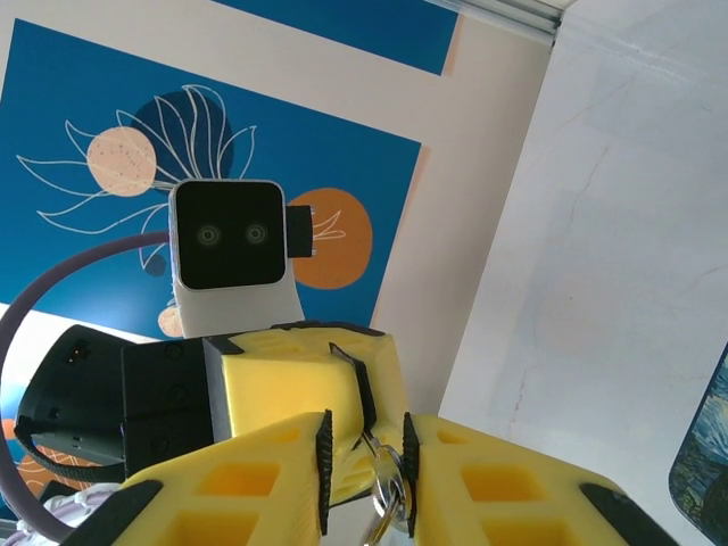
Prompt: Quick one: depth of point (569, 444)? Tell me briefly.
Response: The distance between the lens and point (569, 444) is 388 millimeters.

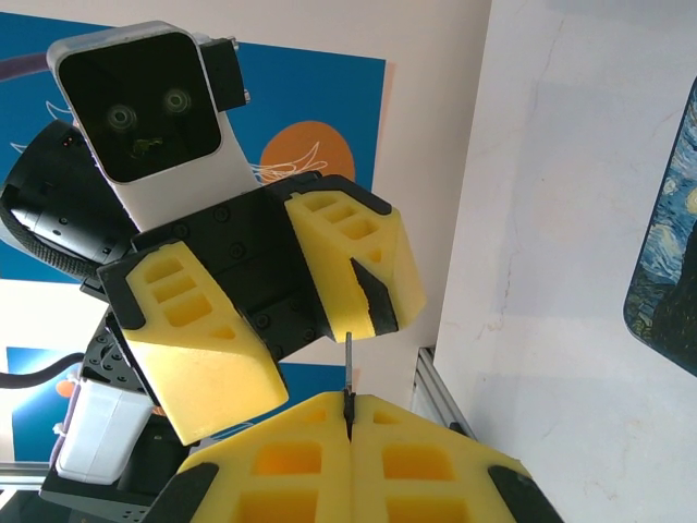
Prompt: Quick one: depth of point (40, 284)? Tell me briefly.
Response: The distance between the lens and point (40, 284) is 727 millimeters.

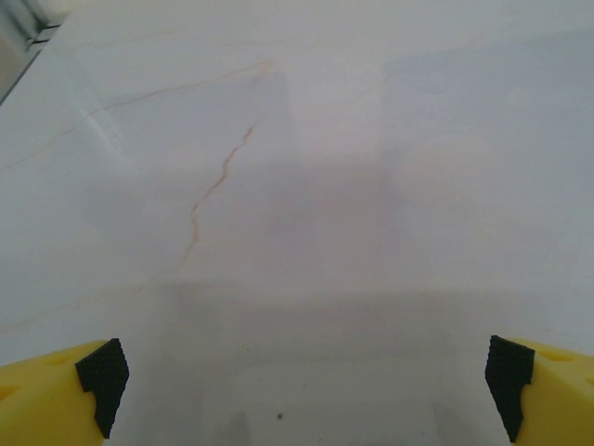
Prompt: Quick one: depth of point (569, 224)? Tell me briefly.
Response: The distance between the lens and point (569, 224) is 153 millimeters.

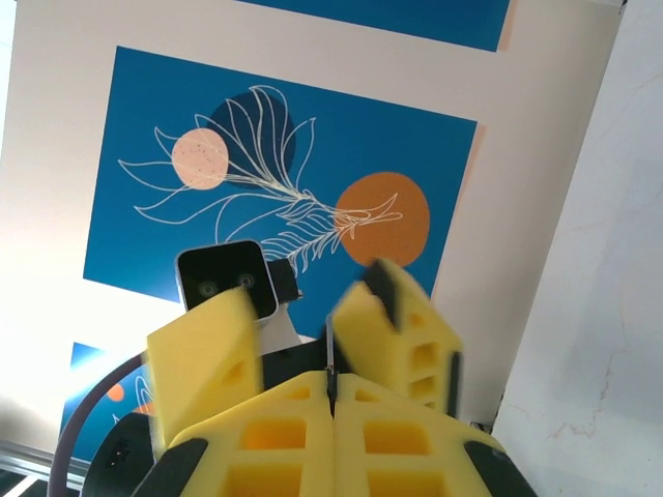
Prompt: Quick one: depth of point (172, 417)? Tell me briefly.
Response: The distance between the lens and point (172, 417) is 89 millimeters.

